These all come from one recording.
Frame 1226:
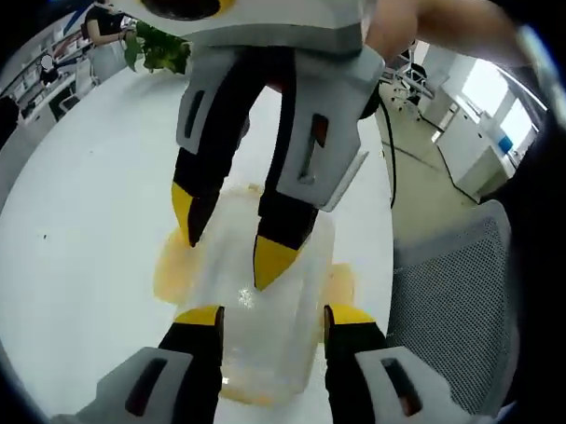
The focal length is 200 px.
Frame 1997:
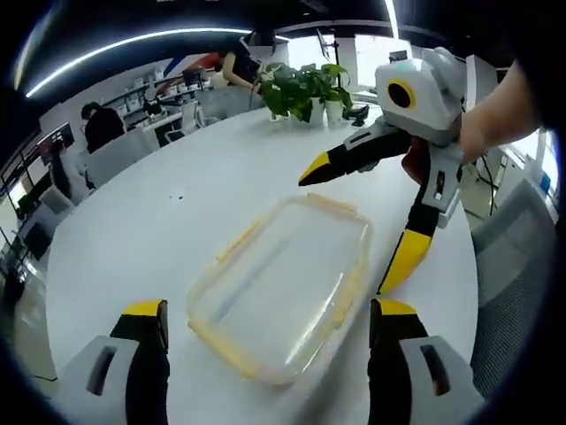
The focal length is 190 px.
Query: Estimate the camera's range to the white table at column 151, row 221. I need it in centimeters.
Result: 32.3
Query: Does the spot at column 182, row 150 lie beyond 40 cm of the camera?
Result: yes
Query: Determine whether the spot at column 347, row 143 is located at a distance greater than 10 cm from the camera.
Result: yes
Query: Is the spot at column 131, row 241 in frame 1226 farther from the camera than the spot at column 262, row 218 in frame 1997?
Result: no
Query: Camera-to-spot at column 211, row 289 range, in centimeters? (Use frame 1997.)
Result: 20.6
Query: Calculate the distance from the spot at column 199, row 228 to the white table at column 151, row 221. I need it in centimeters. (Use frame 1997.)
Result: 13.3
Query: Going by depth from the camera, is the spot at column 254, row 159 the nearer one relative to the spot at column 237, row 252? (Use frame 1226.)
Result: no
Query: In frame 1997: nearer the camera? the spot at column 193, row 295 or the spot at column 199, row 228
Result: spot at column 193, row 295
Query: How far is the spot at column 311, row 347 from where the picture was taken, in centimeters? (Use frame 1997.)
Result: 14.7
